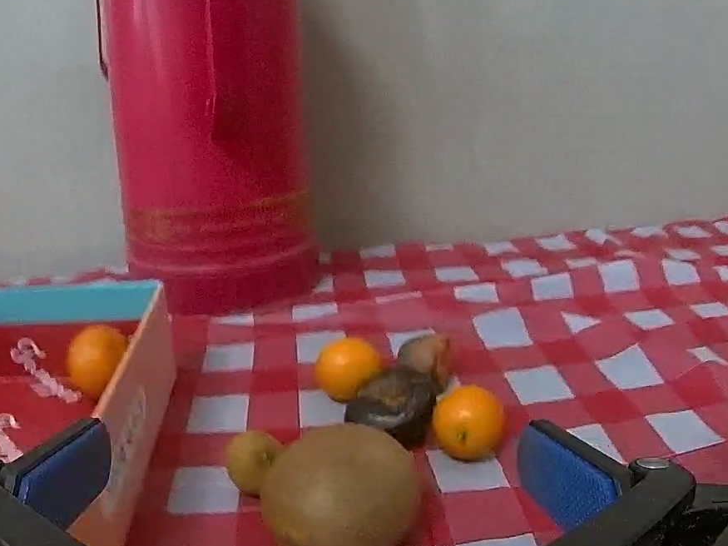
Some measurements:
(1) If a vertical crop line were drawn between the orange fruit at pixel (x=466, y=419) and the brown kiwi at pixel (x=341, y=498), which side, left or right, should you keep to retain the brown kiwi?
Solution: left
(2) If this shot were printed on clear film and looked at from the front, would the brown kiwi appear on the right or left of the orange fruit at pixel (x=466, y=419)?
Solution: left
